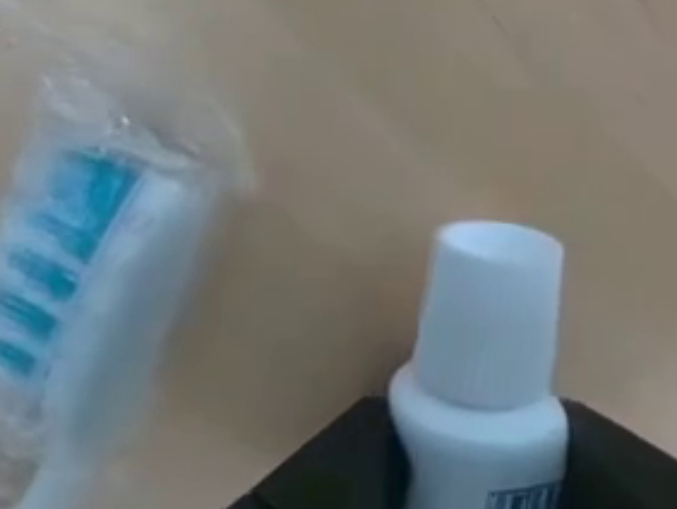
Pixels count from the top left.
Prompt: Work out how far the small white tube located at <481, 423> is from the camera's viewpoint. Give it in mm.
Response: About 90 mm.

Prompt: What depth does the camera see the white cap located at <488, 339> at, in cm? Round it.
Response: About 9 cm.

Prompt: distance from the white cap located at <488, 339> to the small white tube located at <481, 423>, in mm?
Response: About 10 mm.

